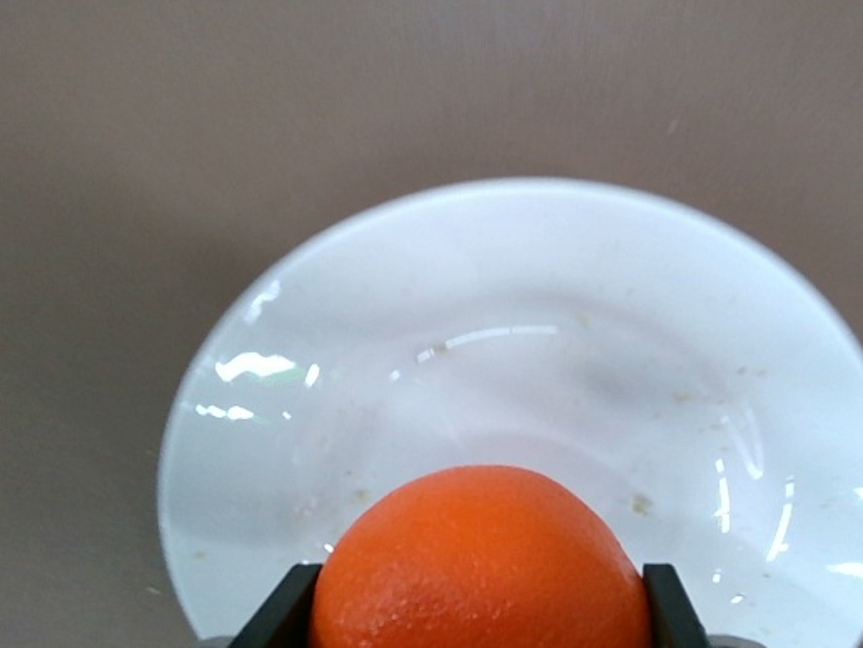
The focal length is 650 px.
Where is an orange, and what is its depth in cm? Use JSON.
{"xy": [479, 607], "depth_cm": 12.2}
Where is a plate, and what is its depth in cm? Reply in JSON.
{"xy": [588, 334], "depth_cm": 20.1}
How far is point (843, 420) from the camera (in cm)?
19.7
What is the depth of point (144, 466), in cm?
23.0
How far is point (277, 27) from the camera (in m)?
0.18
